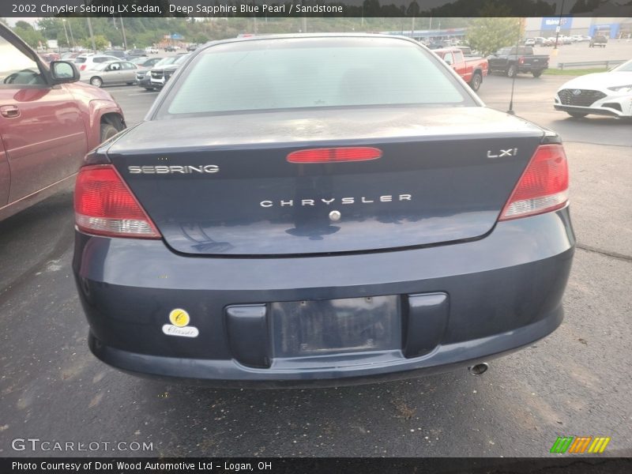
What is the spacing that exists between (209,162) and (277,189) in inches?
9.5

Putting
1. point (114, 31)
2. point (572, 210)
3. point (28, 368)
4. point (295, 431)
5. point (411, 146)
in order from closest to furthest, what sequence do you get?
point (411, 146) < point (295, 431) < point (28, 368) < point (572, 210) < point (114, 31)

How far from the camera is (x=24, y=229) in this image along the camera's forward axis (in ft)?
14.3

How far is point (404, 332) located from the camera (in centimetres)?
157

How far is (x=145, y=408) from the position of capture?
2100 mm

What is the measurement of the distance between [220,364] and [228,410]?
0.60 m

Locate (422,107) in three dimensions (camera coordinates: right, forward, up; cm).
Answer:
(49, 210, 59)

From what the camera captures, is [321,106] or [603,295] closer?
[321,106]

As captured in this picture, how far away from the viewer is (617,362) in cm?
233

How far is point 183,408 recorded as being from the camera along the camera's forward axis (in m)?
2.10

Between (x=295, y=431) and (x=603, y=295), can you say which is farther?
(x=603, y=295)

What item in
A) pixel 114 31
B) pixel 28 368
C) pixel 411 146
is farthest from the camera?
pixel 114 31

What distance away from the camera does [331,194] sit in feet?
5.04

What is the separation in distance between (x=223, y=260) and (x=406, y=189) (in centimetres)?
67

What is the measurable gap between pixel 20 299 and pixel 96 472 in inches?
71.5

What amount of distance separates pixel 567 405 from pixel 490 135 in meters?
1.32

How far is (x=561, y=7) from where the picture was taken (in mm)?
4605

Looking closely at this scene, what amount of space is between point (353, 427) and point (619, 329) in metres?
1.73

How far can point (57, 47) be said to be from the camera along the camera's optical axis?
7312 centimetres

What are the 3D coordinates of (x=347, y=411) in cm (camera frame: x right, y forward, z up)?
(15, 207, -79)

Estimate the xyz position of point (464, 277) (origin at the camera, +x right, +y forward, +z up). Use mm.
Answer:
(503, 1544, -138)

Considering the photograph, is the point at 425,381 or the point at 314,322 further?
the point at 425,381

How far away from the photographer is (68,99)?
422cm
